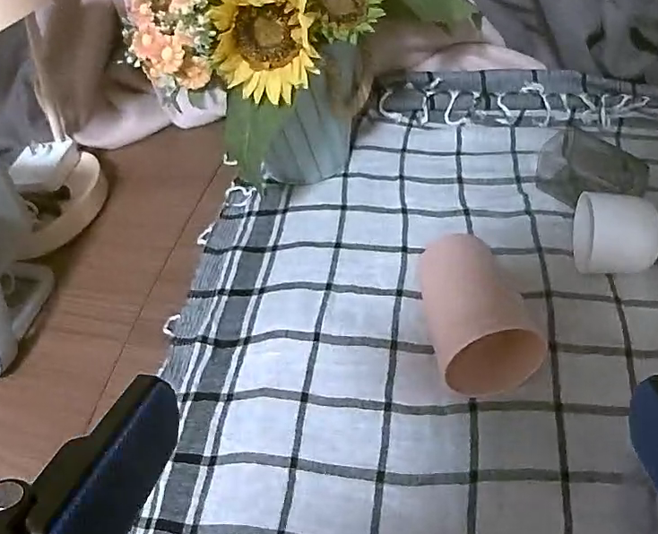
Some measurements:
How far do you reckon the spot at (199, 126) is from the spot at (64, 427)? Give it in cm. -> 46.6 centimeters
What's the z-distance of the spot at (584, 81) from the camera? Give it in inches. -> 23.4 inches
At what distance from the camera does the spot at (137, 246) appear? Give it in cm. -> 57.7 centimeters
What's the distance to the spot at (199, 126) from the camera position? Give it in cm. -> 74.5 centimeters
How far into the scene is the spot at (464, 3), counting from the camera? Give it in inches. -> 20.6 inches
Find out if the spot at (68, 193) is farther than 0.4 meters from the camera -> yes
